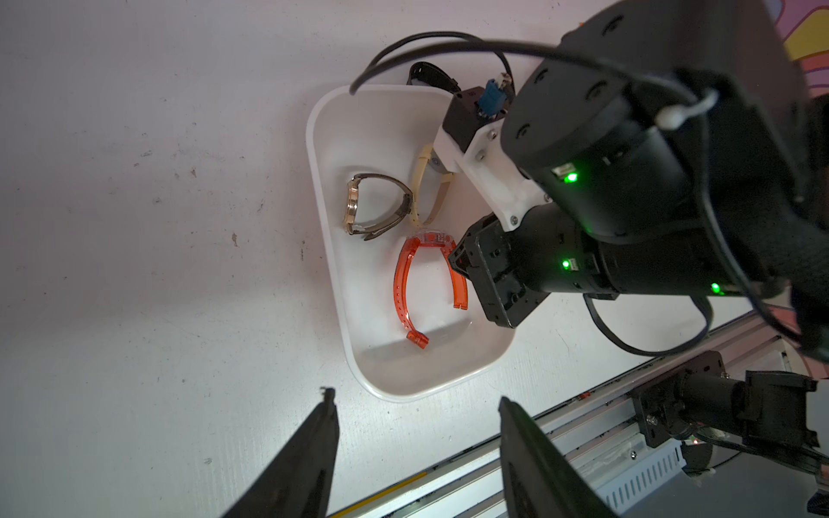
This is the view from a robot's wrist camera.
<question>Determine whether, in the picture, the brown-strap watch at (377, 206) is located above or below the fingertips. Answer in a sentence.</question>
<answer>The brown-strap watch at (377, 206) appears above the fingertips in the picture.</answer>
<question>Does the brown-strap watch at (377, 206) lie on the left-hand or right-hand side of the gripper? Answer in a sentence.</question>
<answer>In the photo, the brown-strap watch at (377, 206) is found to the left of the gripper.</answer>
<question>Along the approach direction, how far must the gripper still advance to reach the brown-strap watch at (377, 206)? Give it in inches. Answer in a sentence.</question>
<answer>The along-axis distance from the fingertips to the brown-strap watch at (377, 206) works out to 8.9 in.</answer>
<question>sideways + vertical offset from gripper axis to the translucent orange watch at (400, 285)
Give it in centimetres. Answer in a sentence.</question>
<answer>The in-plane displacement from the gripper axis to the translucent orange watch at (400, 285) amounts to 1.5 cm to the left and 6.4 cm down.</answer>
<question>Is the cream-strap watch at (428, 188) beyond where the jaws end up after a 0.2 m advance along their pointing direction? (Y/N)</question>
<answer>Y.</answer>
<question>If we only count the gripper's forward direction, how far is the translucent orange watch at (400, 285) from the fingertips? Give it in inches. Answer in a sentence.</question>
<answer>The approach-axis offset between the TCP and the translucent orange watch at (400, 285) is 6.9 in.</answer>
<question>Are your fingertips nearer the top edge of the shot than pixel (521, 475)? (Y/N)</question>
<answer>Y.</answer>
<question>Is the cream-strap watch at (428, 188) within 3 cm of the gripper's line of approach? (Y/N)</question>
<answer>Y.</answer>
